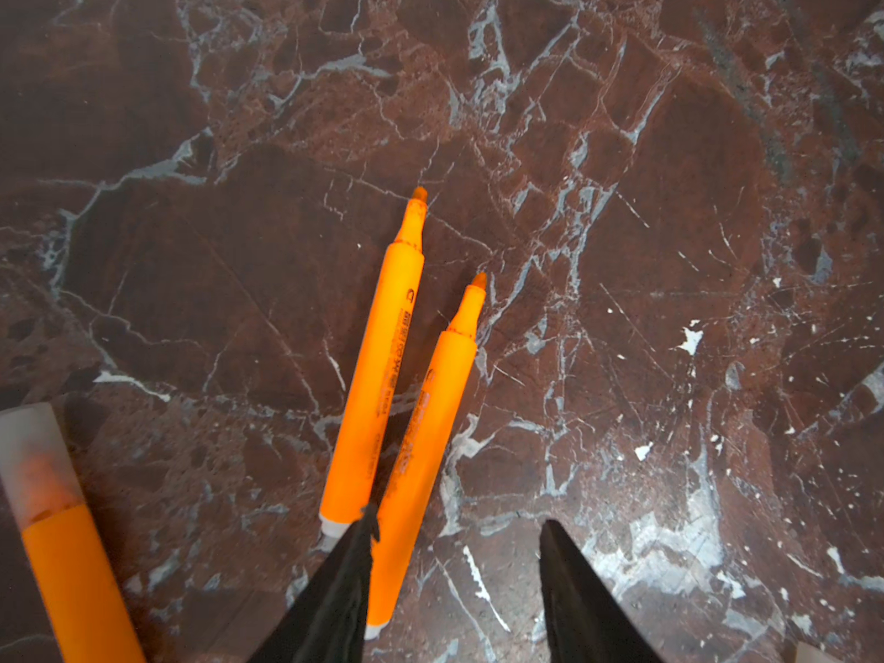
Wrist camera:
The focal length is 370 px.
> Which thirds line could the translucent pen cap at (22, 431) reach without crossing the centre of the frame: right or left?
left
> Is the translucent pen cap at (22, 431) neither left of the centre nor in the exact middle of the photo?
no
